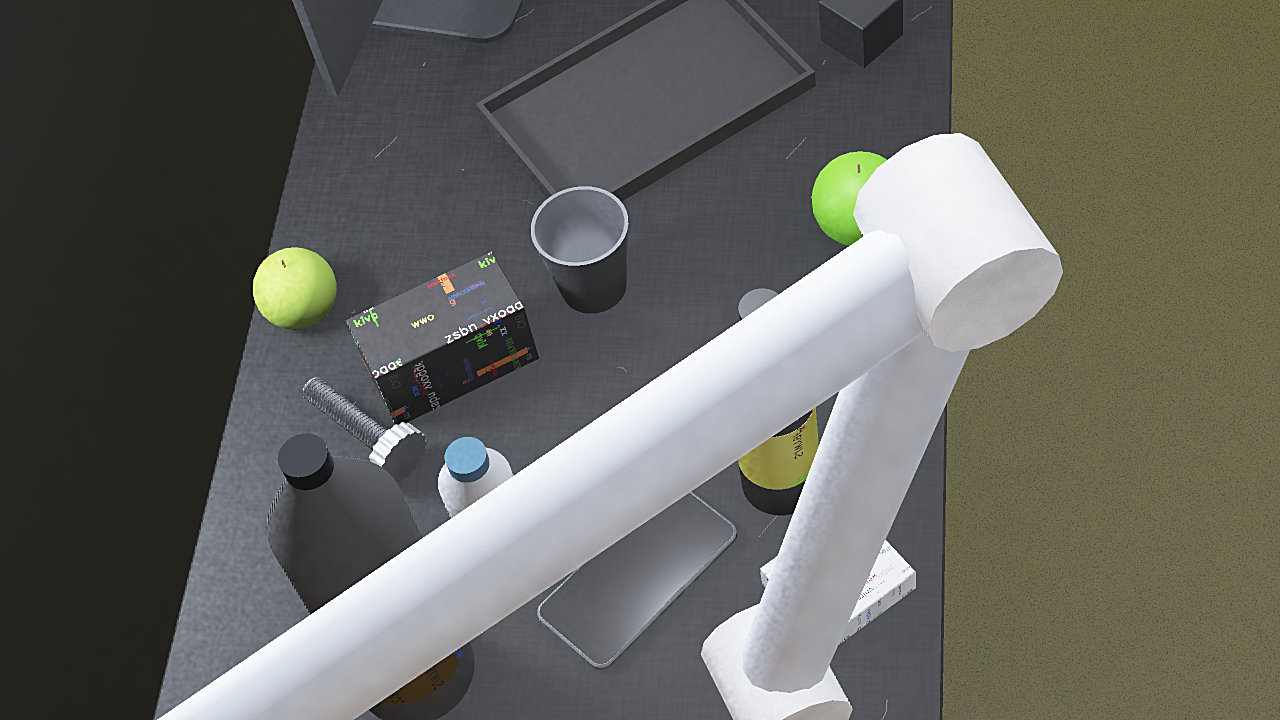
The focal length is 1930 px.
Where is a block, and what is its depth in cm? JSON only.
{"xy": [861, 27], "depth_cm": 161.9}
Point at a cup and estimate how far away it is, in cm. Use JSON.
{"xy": [583, 238], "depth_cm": 155.9}
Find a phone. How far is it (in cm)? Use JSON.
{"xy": [636, 581], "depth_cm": 141.0}
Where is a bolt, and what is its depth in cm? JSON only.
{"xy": [383, 442], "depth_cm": 145.5}
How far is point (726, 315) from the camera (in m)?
1.538
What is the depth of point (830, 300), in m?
0.839
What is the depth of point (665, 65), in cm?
168.5
